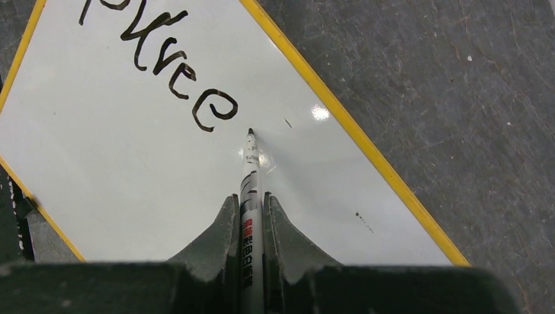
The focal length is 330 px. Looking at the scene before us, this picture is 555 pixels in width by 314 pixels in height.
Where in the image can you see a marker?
(248, 184)

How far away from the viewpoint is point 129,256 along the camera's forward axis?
268 mm

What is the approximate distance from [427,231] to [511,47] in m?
0.416

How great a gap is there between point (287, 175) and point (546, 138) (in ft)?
1.432

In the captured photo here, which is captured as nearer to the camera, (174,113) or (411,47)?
(174,113)

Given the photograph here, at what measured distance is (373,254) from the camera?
192 mm

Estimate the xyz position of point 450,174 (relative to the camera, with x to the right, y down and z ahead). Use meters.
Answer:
(0.212, 0.022, 0.416)

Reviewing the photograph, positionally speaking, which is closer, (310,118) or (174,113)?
(310,118)

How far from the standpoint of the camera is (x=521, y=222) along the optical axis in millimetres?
426

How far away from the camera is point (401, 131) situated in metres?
0.412

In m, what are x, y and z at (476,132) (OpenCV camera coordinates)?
(0.253, -0.031, 0.433)

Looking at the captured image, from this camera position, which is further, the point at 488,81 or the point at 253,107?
the point at 488,81

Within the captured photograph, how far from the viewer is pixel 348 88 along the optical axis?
0.407 m

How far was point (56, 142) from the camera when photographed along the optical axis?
0.254 m

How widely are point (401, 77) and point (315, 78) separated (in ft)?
0.956

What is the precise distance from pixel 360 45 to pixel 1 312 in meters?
0.439

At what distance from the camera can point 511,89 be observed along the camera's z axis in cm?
45.4

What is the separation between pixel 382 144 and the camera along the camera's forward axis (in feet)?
1.326
